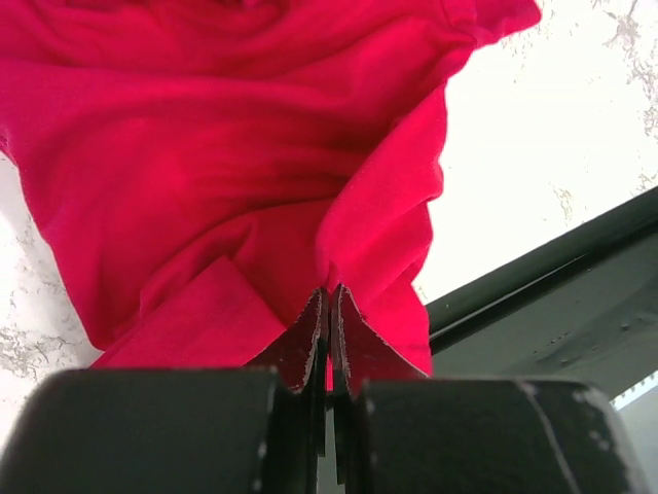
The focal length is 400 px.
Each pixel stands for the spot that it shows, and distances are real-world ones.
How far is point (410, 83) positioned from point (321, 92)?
0.167 feet

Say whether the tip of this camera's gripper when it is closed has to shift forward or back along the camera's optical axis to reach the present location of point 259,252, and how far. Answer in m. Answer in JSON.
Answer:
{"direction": "forward", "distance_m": 0.059}

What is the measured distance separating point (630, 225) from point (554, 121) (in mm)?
112

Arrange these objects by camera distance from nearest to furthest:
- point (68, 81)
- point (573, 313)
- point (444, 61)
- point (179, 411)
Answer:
point (179, 411), point (68, 81), point (444, 61), point (573, 313)

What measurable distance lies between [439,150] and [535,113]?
0.09 metres

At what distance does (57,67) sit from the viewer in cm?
17.2

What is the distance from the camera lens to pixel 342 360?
0.274 ft

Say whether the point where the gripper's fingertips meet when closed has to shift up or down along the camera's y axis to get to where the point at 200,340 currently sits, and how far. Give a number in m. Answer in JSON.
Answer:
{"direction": "down", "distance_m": 0.027}

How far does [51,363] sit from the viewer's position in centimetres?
19.5

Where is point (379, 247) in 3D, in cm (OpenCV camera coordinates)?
(2.3, -0.1, 21.0)

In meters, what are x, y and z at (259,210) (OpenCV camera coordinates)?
(-0.039, -0.020, 0.207)

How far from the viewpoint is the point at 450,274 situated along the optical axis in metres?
0.26

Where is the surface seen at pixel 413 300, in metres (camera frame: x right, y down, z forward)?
(0.044, 0.029, 0.227)

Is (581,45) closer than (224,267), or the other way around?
(224,267)

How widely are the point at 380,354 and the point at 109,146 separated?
16.4 cm

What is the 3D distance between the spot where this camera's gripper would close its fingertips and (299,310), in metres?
0.07

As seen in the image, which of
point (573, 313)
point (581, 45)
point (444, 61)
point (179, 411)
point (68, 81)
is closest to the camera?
point (179, 411)

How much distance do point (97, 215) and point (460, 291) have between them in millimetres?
212

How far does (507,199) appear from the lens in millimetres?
263

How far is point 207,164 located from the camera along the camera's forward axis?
0.20 meters

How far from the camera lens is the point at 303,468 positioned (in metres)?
0.06

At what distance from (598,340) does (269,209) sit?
27.0 cm

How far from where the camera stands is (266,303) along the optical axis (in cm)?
21.2

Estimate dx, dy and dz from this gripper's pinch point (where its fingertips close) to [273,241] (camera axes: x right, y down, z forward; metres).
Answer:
(-0.030, -0.022, 0.059)

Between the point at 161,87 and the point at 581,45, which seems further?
the point at 581,45

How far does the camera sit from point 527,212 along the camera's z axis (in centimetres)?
27.0

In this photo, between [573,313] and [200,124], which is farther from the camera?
[573,313]
